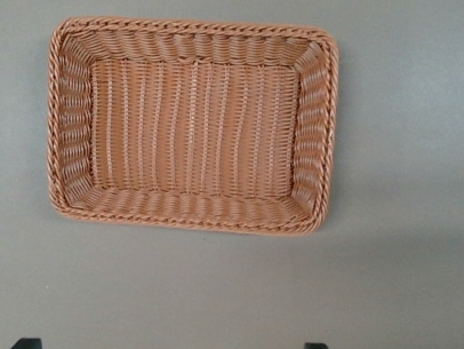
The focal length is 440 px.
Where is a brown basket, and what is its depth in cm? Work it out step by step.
Position in the image: (62, 114)
Endpoints: (47, 119), (333, 132)
Size in the image = √((333 − 47)² + (132 − 119)²) = 286 px
Real size ≈ 34.6 cm
Distance from the camera = focal length × real size / size in the image = 440 × 34.6 / 286 = 53.2 cm
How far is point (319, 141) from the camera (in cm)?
53.1
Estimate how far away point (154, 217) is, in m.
0.551
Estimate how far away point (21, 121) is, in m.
0.605
